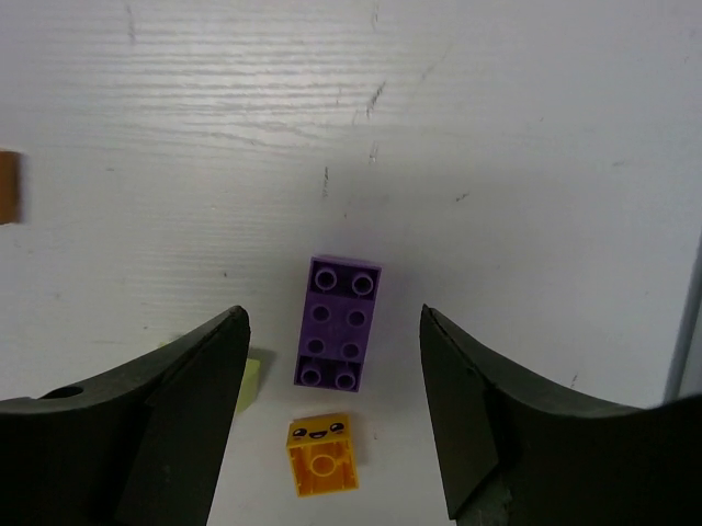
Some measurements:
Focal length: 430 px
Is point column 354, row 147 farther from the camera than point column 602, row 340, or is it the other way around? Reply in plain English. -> Point column 602, row 340 is deeper.
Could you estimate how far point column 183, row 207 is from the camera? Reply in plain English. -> 19.9 centimeters, roughly.
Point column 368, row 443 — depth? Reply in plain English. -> 23.9 centimeters.
